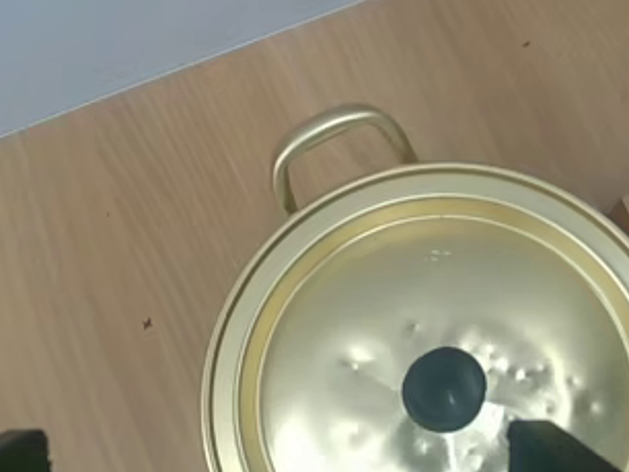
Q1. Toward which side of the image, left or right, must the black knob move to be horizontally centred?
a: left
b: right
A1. a: left

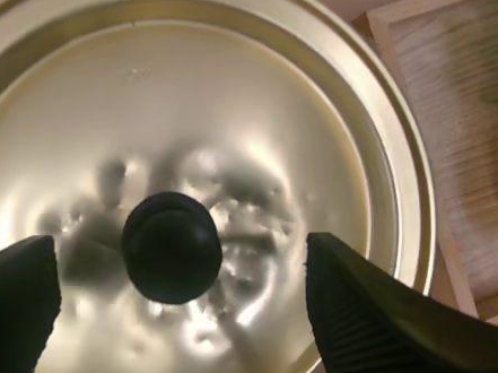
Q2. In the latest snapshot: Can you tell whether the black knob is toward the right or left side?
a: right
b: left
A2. b: left

